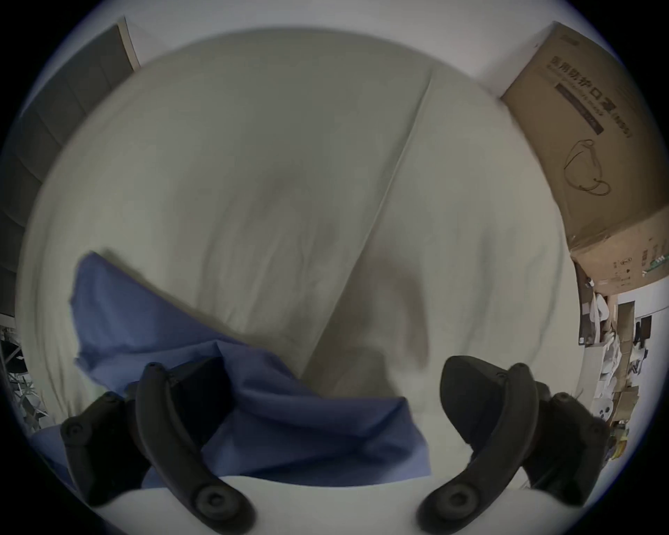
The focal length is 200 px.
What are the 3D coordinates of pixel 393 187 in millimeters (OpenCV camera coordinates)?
(37, -50, 113)

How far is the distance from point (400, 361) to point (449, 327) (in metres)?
0.04

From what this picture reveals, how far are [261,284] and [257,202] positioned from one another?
0.146ft

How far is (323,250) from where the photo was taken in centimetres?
9.7

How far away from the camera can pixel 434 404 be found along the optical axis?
8.8cm

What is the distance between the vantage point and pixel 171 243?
0.08m

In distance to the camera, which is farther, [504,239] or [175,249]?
[504,239]

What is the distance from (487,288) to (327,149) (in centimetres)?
14.4

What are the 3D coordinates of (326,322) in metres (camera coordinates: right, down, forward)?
(-0.004, 0.025, 0.089)

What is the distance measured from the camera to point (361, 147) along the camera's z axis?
0.386 feet

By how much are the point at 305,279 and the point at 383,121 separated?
0.14 meters

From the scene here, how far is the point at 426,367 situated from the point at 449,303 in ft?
0.13

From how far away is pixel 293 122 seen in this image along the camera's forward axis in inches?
4.52

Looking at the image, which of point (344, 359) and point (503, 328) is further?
point (503, 328)

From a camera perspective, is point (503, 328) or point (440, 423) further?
point (503, 328)

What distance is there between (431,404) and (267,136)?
196 millimetres

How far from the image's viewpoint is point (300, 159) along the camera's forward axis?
0.11 m

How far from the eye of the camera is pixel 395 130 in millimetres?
129

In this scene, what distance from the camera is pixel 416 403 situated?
0.284ft

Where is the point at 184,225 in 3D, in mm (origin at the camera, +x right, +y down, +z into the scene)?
(-83, -23, 88)

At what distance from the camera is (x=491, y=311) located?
0.11m
